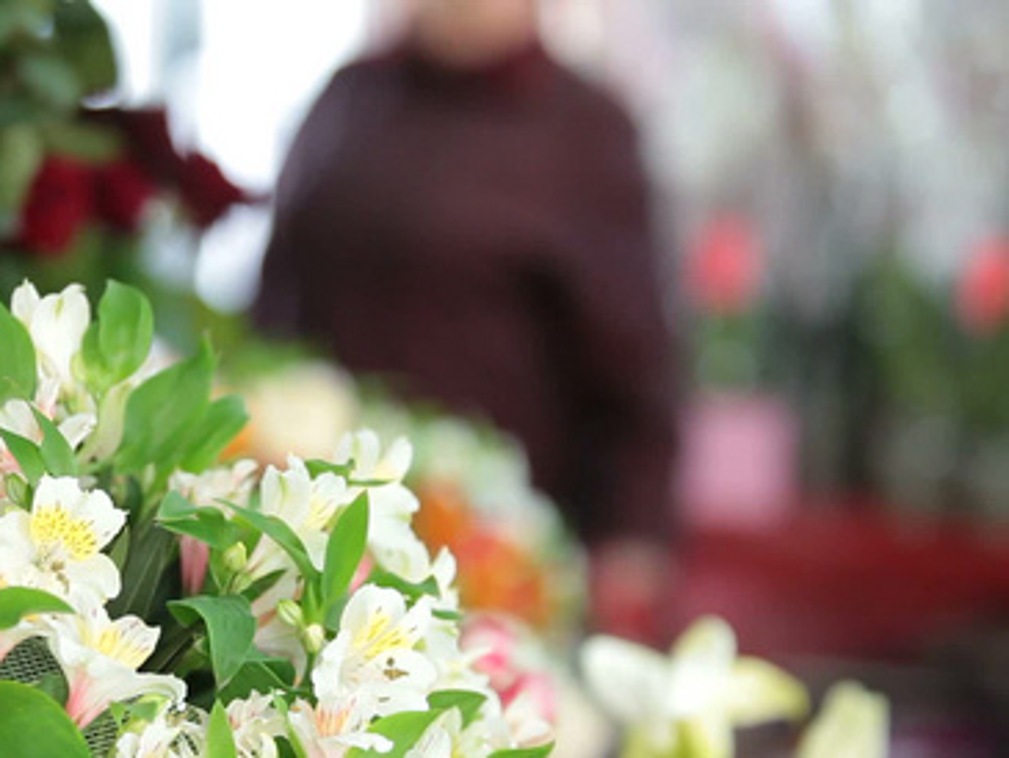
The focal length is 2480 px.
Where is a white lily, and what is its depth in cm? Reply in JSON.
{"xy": [686, 698], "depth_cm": 145.8}
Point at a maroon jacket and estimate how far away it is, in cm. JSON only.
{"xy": [487, 269], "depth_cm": 266.5}
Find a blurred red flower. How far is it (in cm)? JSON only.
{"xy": [56, 206], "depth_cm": 164.9}
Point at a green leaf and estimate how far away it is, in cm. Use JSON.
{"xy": [37, 756], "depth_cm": 111.7}
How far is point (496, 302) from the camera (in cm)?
268.0
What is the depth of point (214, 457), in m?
1.249
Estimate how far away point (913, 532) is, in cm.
397.0
